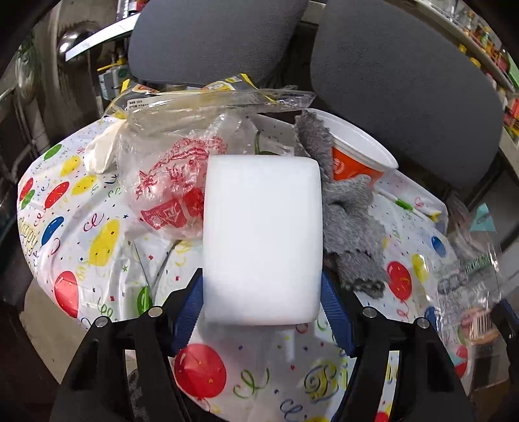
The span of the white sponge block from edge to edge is 7 centimeters.
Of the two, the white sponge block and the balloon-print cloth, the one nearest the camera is the white sponge block.
